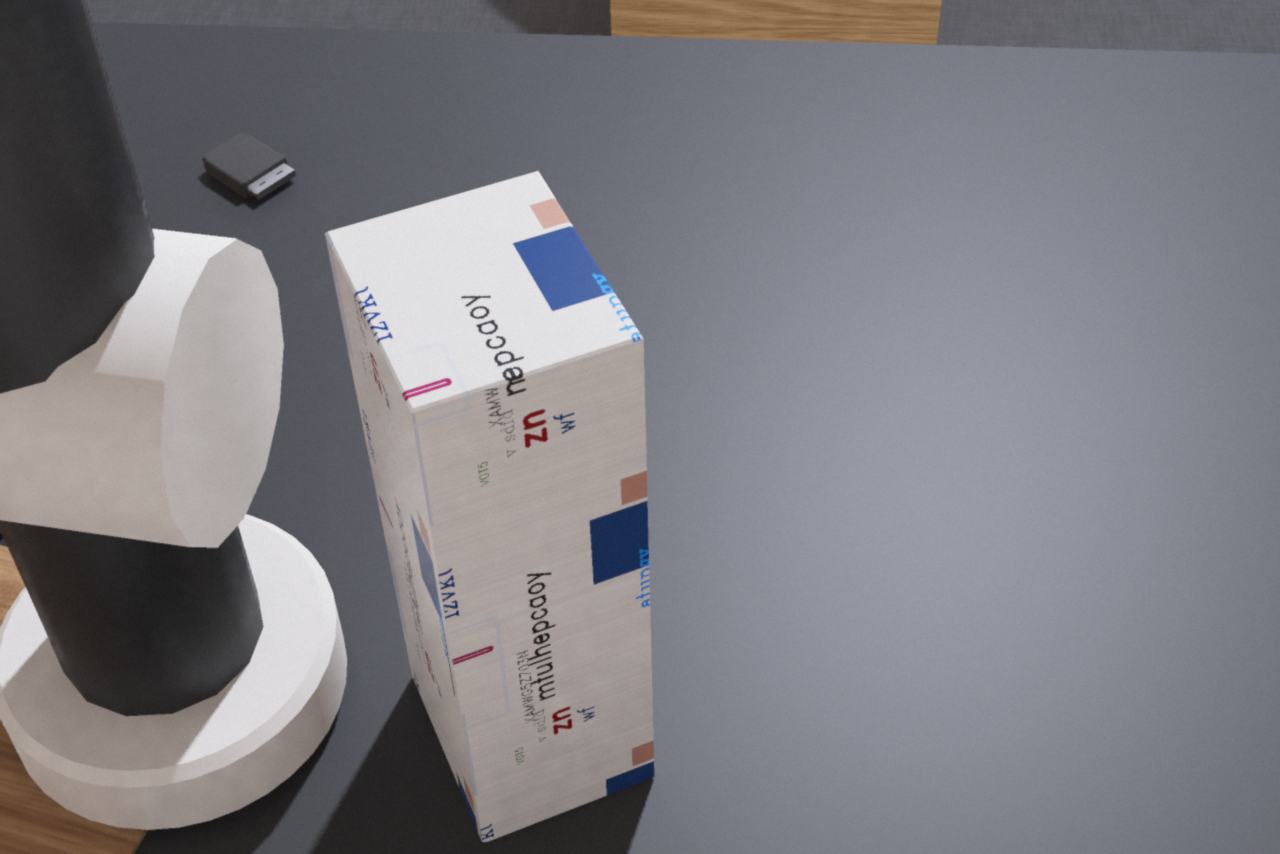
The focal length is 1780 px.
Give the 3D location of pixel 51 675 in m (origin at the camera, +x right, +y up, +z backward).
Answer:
(-0.203, -0.086, -0.613)

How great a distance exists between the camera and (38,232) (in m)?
0.451

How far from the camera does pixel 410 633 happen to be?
2.014 feet

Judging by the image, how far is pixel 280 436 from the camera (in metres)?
0.738

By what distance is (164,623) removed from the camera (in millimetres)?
570

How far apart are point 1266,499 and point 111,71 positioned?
59.8 cm

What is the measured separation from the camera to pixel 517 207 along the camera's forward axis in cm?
50.1

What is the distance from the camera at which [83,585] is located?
21.60 inches

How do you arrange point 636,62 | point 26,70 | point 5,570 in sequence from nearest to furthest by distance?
point 26,70, point 5,570, point 636,62

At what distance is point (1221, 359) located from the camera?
0.758 metres

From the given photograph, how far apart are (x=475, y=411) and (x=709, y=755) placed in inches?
8.66

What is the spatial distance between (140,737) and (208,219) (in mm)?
313

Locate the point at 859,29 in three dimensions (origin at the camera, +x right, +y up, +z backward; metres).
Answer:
(0.286, 0.519, -2.322)

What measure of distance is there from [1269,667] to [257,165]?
1.646 ft

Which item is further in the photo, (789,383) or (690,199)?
(690,199)

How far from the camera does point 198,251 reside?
50.2cm

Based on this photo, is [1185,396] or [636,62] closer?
[1185,396]
